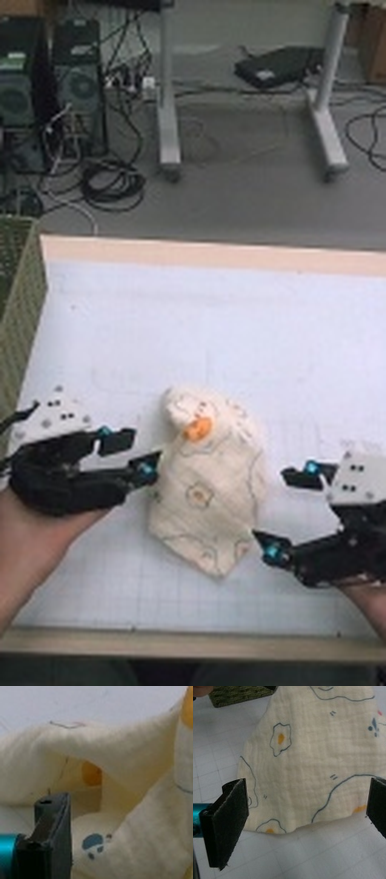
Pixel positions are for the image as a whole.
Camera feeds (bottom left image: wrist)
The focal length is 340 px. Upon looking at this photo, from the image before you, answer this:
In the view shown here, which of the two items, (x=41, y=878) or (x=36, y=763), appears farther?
(x=36, y=763)

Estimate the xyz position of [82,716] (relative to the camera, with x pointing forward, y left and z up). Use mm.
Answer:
(301, 12, 57)

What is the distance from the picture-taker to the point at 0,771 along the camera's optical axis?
0.652ft

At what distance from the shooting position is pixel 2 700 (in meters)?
0.292

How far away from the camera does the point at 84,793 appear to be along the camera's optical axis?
0.218 metres

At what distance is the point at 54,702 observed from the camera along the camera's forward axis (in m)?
0.307

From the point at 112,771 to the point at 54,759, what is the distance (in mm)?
36

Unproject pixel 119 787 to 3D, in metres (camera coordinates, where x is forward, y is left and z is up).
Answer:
(0.180, -0.012, -0.003)

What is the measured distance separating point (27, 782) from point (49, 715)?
110 millimetres

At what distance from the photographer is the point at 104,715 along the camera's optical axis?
311 millimetres

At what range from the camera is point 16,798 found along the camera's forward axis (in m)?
0.205

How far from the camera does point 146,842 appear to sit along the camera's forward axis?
0.137 m

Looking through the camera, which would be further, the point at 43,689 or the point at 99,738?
the point at 43,689

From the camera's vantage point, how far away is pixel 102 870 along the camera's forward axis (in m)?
0.146

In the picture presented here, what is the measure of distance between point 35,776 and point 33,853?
126 millimetres

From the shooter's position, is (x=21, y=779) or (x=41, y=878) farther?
(x=21, y=779)

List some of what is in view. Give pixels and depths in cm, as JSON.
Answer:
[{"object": "cloth", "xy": [138, 843], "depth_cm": 13.9}]
